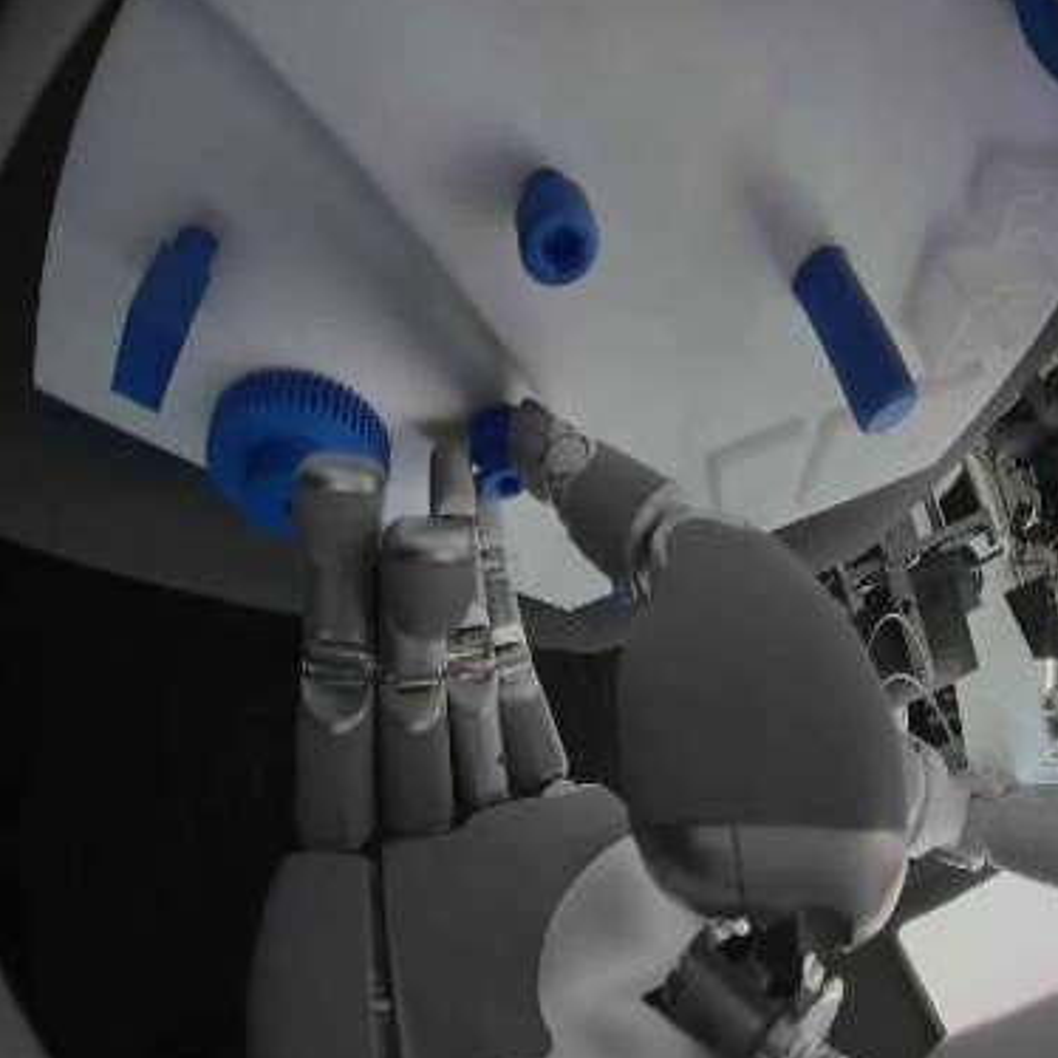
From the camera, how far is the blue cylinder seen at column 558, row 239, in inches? Roughly 2.2 in.
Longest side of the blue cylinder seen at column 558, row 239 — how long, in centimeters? Roughly 1.7 cm.
